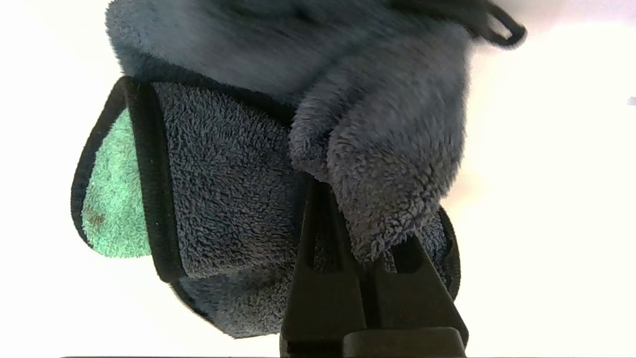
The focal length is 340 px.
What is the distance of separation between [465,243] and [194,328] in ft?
0.536

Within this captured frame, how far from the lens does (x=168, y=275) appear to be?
11.5cm

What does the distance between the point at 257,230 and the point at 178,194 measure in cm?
3.0

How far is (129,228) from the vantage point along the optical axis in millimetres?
126

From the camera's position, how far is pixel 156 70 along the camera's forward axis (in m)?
0.119

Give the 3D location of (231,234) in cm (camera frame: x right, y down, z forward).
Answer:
(-3.0, 1.9, 11.7)

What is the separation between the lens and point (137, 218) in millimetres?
124

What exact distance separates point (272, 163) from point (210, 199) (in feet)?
0.082

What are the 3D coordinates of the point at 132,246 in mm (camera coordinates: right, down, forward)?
(-72, 26, 129)

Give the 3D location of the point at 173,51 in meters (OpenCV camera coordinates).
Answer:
(-0.049, -0.044, 0.115)

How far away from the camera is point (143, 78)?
0.395 feet

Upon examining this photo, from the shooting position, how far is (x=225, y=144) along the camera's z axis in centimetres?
11.7

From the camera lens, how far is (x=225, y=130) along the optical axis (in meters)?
0.118

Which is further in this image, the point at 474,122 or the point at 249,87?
the point at 474,122

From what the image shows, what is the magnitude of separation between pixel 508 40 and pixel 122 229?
0.598 ft

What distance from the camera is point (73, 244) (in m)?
0.186

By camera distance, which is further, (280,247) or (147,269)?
(147,269)

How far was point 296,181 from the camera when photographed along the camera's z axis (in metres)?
0.121

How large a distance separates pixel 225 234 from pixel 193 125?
1.55 inches
